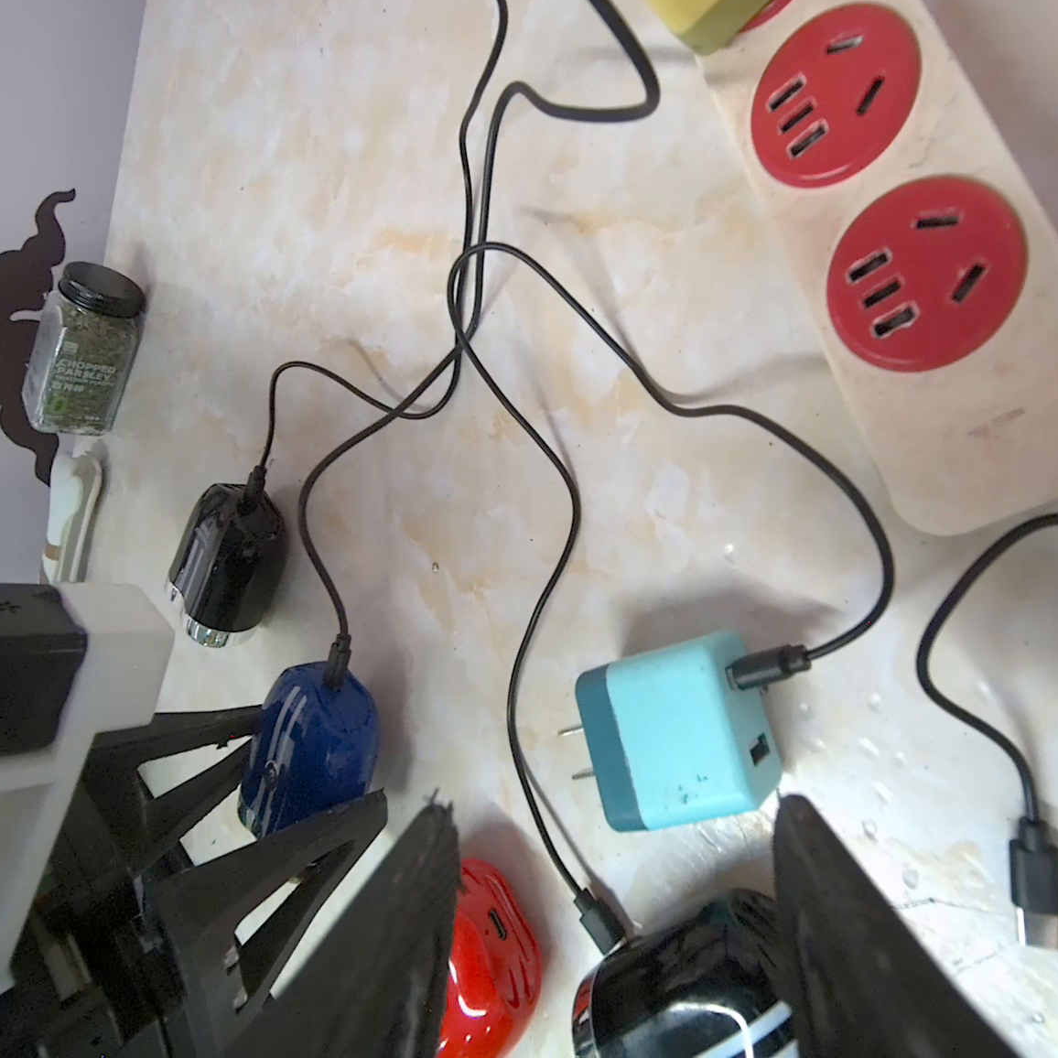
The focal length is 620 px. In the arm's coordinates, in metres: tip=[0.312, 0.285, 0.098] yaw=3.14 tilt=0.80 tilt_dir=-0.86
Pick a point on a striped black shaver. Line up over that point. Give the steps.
Striped black shaver: pixel (673, 1007)
Where the gripper would land: (800, 721)
Error right in the image ≈ -0.024 m
Error up in the image ≈ -0.062 m
Image right, in the arm's axes = (cos(yaw), sin(yaw)) = (cos(3.14), sin(3.14)) = (-1.000, 0.002)
Image up, in the arm's axes = (-sin(yaw), cos(yaw)) = (-0.002, -1.000)
Move = error right * image right + error up * image up = -0.024 * (-1.000, 0.002) + (-0.062) * (-0.002, -1.000) = (0.024, 0.062) m
New position = tip + move = (0.312, 0.285) + (0.024, 0.062) = (0.336, 0.347) m
Distance to move = sqrt(0.024^2 + 0.062^2) = 0.066 m
Lined up before moving (within 0.02 m)? 0.066 >= 0.02, so no
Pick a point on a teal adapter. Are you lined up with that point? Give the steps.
Teal adapter: pixel (680, 730)
Where the gripper would land: (800, 721)
Error right in the image ≈ -0.022 m
Error up in the image ≈ 0.000 m
Image right, in the arm's axes = (cos(yaw), sin(yaw)) = (cos(3.14), sin(3.14)) = (-1.000, 0.002)
Image up, in the arm's axes = (-sin(yaw), cos(yaw)) = (-0.002, -1.000)
Move = error right * image right + error up * image up = -0.022 * (-1.000, 0.002) + 0.000 * (-0.002, -1.000) = (0.022, 0.000) m
New position = tip + move = (0.312, 0.285) + (0.022, 0.000) = (0.334, 0.285) m
Distance to move = sqrt(0.022^2 + 0.000^2) = 0.022 m
Lined up (within 0.02 m)? 0.022 >= 0.02, so no
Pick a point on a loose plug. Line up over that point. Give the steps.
Loose plug: pixel (1032, 874)
Where the gripper would land: (800, 721)
Error right in the image ≈ 0.051 m
Error up in the image ≈ -0.022 m
Image right, in the arm's axes = (cos(yaw), sin(yaw)) = (cos(3.14), sin(3.14)) = (-1.000, 0.002)
Image up, in the arm's axes = (-sin(yaw), cos(yaw)) = (-0.002, -1.000)
Move = error right * image right + error up * image up = 0.051 * (-1.000, 0.002) + (-0.022) * (-0.002, -1.000) = (-0.051, 0.022) m
New position = tip + move = (0.312, 0.285) + (-0.051, 0.022) = (0.261, 0.307) m
Distance to move = sqrt((-0.051)^2 + 0.022^2) = 0.056 m
Lined up before moving (within 0.02 m)? 0.056 >= 0.02, so no
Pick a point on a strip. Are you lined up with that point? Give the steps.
Strip: pixel (995, 415)
Where the gripper would land: (800, 721)
Error right in the image ≈ 0.051 m
Error up in the image ≈ 0.067 m
Image right, in the arm's axes = (cos(yaw), sin(yaw)) = (cos(3.14), sin(3.14)) = (-1.000, 0.002)
Image up, in the arm's axes = (-sin(yaw), cos(yaw)) = (-0.002, -1.000)
Move = error right * image right + error up * image up = 0.051 * (-1.000, 0.002) + 0.067 * (-0.002, -1.000) = (-0.051, -0.067) m
New position = tip + move = (0.312, 0.285) + (-0.051, -0.067) = (0.261, 0.218) m
Distance to move = sqrt((-0.051)^2 + (-0.067)^2) = 0.084 m
Lined up (within 0.02 m)? 0.084 >= 0.02, so no
